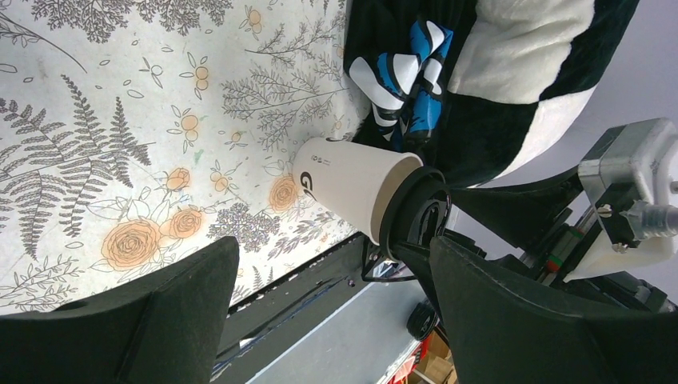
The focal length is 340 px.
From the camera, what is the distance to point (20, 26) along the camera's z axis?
0.555 feet

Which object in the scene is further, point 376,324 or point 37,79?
point 376,324

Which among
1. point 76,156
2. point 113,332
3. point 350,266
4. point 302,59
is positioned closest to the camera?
point 113,332

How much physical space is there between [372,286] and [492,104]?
360 mm

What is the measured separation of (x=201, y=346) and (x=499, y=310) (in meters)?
0.089

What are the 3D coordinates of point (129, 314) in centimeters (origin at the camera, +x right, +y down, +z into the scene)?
(-4.4, 2.5, 7.2)

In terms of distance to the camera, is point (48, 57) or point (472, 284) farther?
point (48, 57)

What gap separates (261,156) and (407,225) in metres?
0.146

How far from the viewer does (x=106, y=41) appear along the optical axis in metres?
0.197

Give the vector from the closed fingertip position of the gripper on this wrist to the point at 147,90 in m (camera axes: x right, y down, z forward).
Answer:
(-0.124, -0.088, 0.074)

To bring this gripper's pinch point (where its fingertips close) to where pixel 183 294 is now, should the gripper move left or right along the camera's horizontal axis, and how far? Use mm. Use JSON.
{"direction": "left", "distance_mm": 42}

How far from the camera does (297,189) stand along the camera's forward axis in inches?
14.56

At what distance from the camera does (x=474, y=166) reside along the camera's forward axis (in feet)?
1.559

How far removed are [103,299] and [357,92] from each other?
34.8 cm

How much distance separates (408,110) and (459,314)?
11.62 inches

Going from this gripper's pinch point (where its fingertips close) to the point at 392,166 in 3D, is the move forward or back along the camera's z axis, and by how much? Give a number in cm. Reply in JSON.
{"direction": "forward", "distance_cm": 13.5}

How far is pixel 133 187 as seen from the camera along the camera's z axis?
0.780ft

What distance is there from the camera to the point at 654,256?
0.142 metres

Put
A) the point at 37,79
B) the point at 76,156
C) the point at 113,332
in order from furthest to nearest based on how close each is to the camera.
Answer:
1. the point at 76,156
2. the point at 37,79
3. the point at 113,332

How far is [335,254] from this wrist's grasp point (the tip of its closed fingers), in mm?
333

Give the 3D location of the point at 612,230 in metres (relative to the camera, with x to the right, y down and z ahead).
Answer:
(0.119, 0.015, 0.149)

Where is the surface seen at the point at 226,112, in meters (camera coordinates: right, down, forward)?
(-0.091, -0.066, 0.273)

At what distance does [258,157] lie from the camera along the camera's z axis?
31.4cm

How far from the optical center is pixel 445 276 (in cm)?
12.8

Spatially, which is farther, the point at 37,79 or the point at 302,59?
the point at 302,59

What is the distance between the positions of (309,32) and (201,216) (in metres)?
0.188

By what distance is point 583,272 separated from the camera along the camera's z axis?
0.578ft
